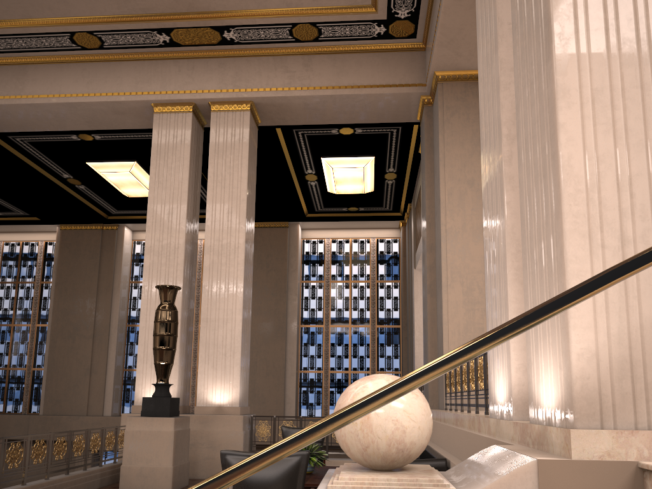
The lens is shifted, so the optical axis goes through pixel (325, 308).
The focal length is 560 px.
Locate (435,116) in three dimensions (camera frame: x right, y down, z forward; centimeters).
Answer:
(179, -314, 914)

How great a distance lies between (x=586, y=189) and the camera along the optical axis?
2.58m

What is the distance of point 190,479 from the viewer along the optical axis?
853cm

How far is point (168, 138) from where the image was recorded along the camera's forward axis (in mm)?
9839

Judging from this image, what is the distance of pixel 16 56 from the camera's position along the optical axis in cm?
1008

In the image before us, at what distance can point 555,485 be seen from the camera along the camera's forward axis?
7.70 ft

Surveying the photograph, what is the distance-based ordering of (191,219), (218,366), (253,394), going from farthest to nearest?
(253,394)
(191,219)
(218,366)

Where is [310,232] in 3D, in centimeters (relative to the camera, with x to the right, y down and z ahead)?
(-47, -231, 1698)

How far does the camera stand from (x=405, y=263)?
16.0 metres

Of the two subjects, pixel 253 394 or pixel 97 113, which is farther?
pixel 253 394

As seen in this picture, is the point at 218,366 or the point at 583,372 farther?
the point at 218,366

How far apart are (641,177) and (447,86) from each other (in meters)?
6.92

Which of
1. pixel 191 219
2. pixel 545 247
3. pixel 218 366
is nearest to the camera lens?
pixel 545 247

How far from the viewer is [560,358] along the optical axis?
8.48 feet

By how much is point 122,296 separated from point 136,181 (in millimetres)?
4572

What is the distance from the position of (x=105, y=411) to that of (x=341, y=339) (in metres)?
7.07

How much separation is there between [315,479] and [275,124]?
288 inches

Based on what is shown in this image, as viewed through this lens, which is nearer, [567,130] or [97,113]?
[567,130]

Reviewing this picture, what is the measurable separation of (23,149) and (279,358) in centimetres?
802

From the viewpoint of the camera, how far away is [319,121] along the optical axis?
34.3ft

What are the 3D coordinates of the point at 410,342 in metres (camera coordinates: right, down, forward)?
(2.23, 0.90, 14.84)

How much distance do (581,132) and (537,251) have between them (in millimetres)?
621

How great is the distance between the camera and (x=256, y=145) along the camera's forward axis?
33.9 ft
